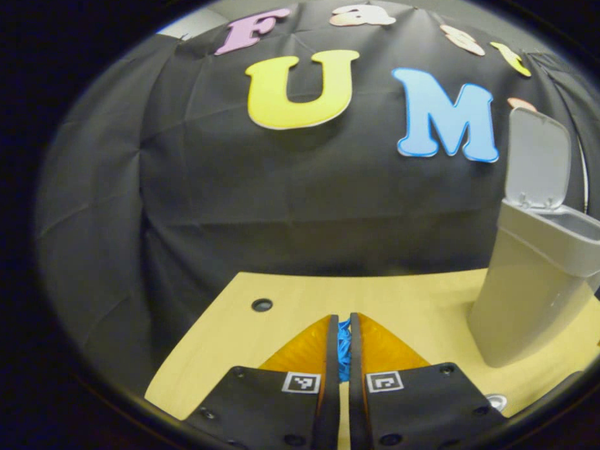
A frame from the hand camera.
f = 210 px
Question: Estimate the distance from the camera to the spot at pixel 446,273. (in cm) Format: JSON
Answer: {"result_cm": 52.2}

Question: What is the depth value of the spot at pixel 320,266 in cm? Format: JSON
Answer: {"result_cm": 64.5}

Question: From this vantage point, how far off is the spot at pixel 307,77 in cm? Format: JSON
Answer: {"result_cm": 47.6}

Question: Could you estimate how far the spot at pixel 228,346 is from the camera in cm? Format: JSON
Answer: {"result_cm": 37.9}

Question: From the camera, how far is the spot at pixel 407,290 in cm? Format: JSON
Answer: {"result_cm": 49.2}

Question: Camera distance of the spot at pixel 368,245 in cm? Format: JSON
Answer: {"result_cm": 59.8}

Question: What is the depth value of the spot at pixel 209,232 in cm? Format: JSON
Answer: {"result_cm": 68.1}

